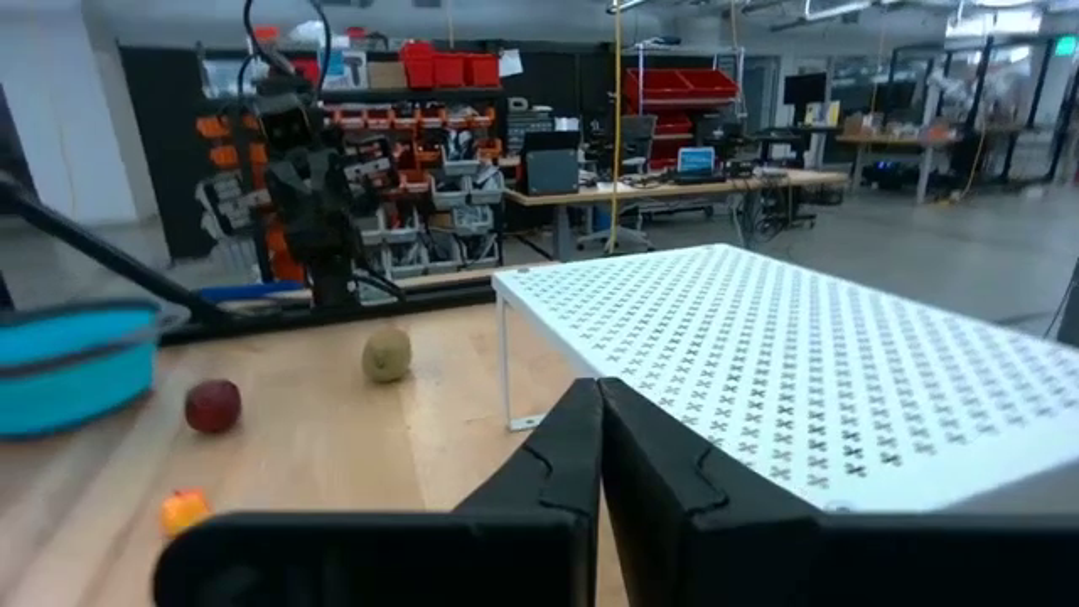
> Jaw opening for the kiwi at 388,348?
4.7 cm
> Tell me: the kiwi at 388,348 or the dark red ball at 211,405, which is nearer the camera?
the dark red ball
